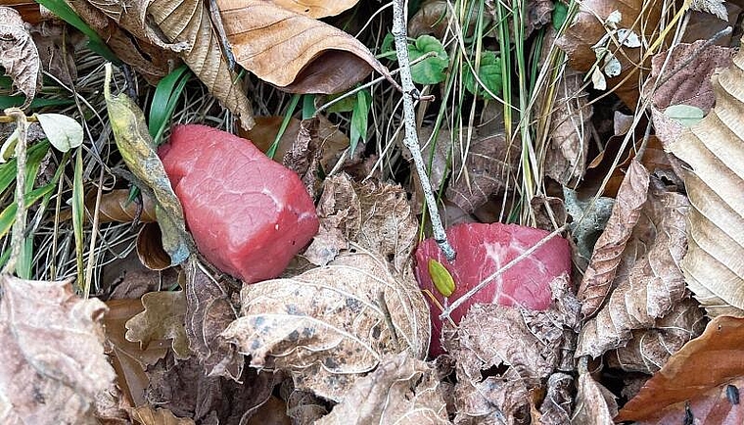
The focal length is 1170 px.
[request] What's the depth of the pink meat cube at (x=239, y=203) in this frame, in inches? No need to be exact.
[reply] 13
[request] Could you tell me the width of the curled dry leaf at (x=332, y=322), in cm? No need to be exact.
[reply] 4
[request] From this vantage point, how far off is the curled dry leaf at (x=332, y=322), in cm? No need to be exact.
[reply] 32
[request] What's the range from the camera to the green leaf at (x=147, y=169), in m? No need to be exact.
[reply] 0.34
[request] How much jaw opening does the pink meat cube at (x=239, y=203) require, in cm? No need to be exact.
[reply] 3
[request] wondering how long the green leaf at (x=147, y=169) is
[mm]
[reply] 60
